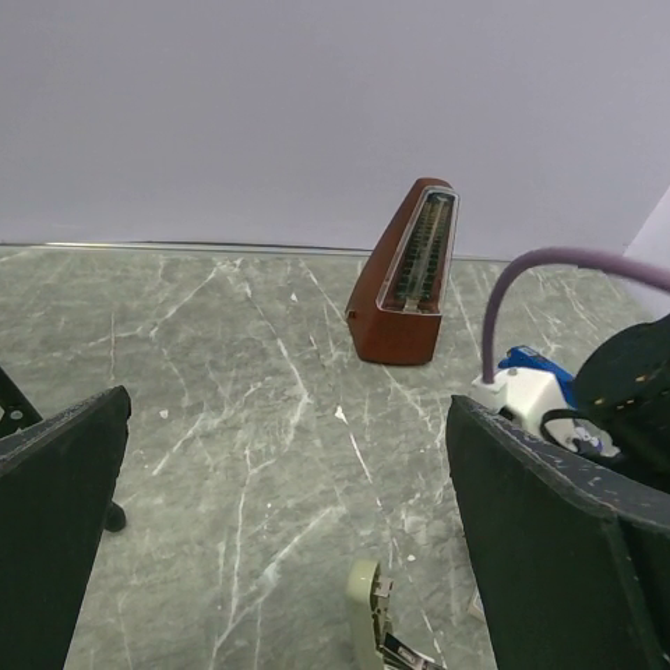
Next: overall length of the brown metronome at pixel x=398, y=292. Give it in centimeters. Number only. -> 20.3
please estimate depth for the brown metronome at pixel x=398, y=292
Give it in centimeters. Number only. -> 60.3
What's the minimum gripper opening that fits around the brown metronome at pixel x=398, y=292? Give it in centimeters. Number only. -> 9.4
